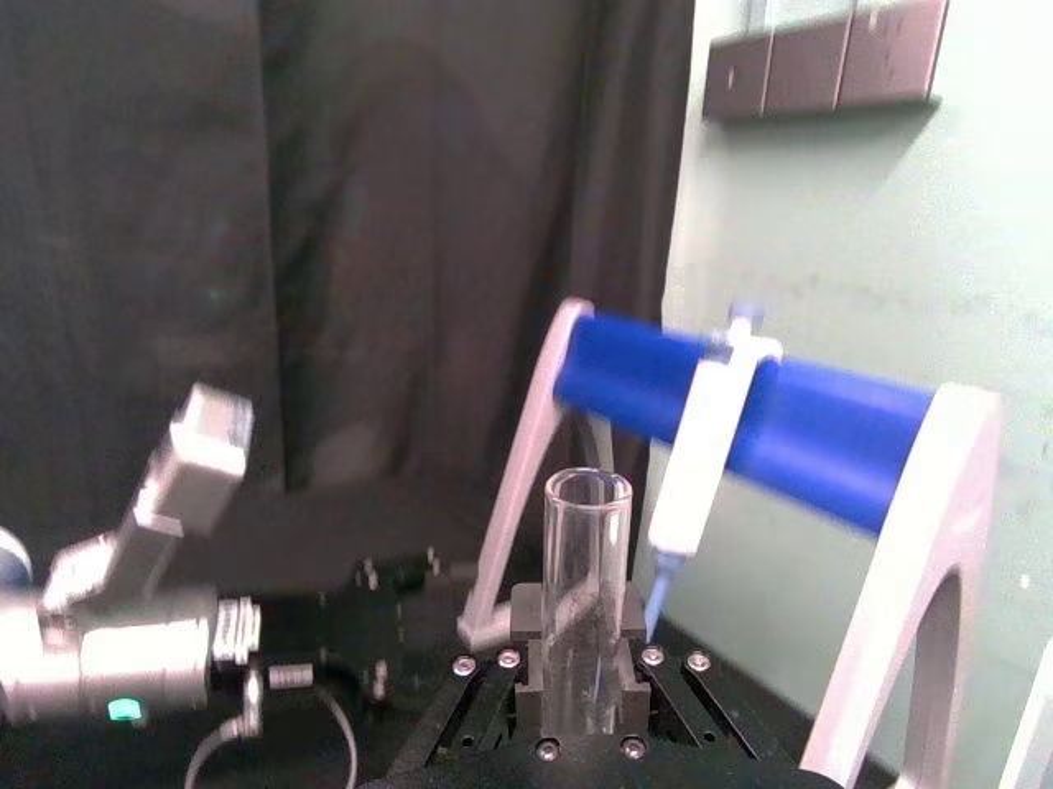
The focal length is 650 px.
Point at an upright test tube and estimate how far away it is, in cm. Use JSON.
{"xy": [579, 600], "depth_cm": 13.4}
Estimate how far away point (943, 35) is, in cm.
59.3
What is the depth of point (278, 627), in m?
0.34
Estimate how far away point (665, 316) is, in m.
0.92
